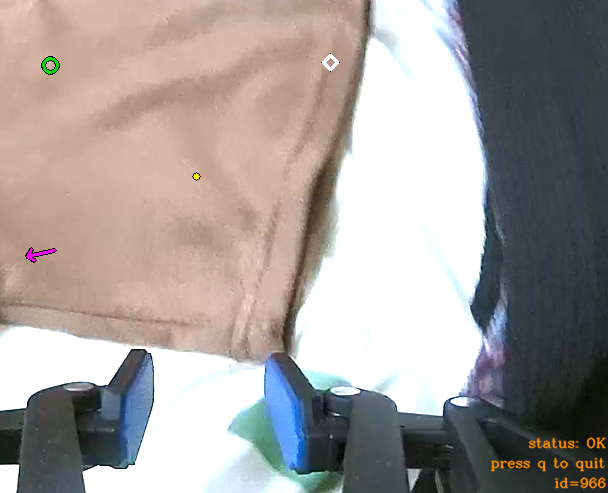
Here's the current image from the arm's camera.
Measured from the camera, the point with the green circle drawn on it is 24.2 cm away.
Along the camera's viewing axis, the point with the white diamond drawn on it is 22.6 cm out.
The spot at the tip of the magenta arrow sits 19.1 cm from the camera.
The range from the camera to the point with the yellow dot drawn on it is 20.7 cm.
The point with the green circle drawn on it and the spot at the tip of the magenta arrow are 10.8 cm apart.
